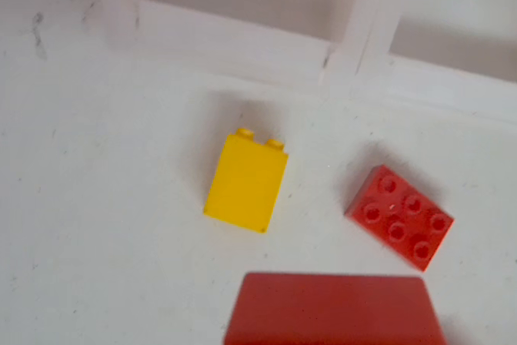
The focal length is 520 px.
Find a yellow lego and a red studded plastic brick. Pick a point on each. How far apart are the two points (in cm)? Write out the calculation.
Yellow lego: at (251, 164), depth ≈ 25.0 cm
Red studded plastic brick: at (390, 209), depth ≈ 27.0 cm
Gap across the image ≈ 7.4 cm
Depth gap = 27.0 - 25.0 = 2.0 cm
Total distance = sqrt(gap across the image^2 + depth gap^2) = sqrt(7.4^2 + 2.0^2) = 7.7 cm
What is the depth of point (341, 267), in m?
0.28
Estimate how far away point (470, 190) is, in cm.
29.5
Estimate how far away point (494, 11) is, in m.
0.31
